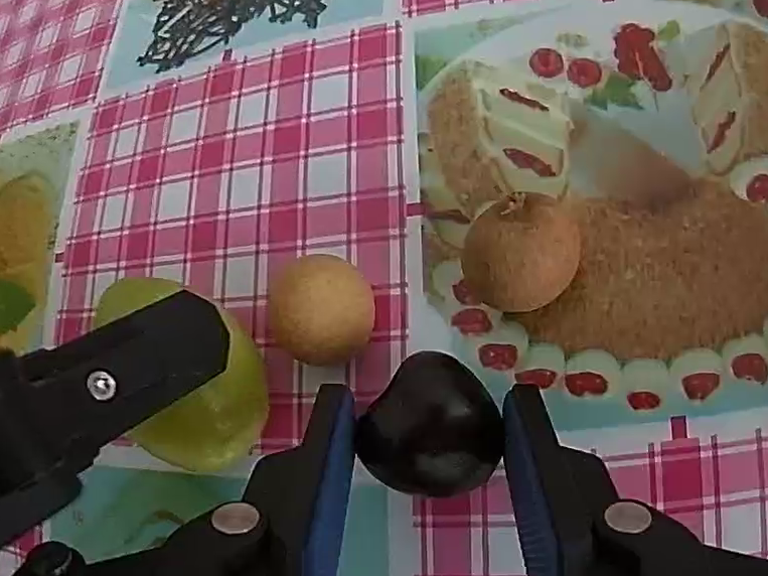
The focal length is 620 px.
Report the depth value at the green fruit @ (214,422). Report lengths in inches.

4.9 in

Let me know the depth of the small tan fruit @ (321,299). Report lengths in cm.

13.3 cm

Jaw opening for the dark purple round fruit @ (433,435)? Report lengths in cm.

2.7 cm

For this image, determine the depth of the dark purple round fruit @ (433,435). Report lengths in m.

0.112 m

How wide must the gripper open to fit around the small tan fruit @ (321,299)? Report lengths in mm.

24 mm

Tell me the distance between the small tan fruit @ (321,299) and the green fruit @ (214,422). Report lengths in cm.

3.6 cm

